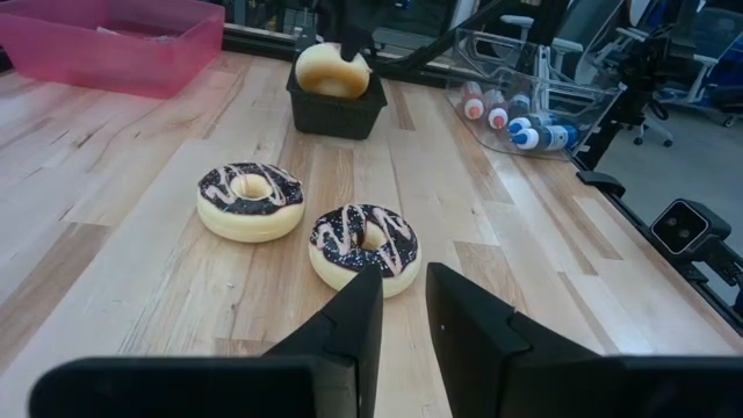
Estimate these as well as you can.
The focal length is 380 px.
Input: Someone faces the lens and wants the donut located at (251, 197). Starting from the bottle located at (542, 138), which way should they reach, their left or right?
Output: right
Input: If they were exactly equal in size, which would fill more of the frame: the donut or the bottle located at (542, 138)?
Output: the donut
Input: When rendering a z-buffer whose values increase with distance from the camera, which has the smaller value, the donut or the bottle located at (542, 138)?
Output: the donut
Input: To shove the bottle located at (542, 138) toward the middle of the image, which side of it do you press on, left or right?
Output: right
Input: On which side should I place a label so it stays clear of the donut, right or left?
Output: right
